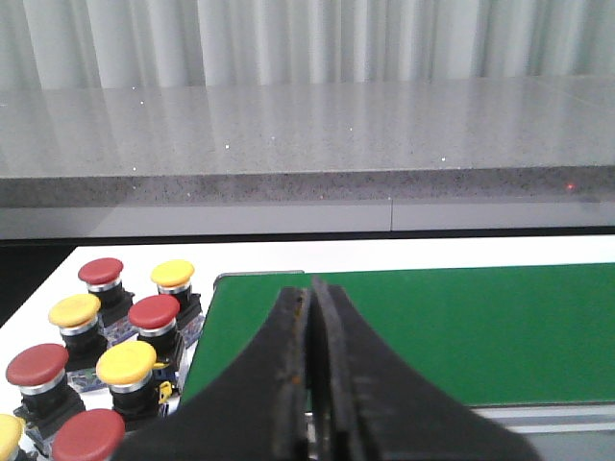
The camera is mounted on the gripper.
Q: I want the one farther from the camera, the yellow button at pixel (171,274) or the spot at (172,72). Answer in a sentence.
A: The spot at (172,72) is deeper.
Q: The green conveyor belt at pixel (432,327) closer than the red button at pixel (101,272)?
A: Yes
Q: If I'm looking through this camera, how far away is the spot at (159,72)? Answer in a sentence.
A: The spot at (159,72) sits about 101.6 cm away.
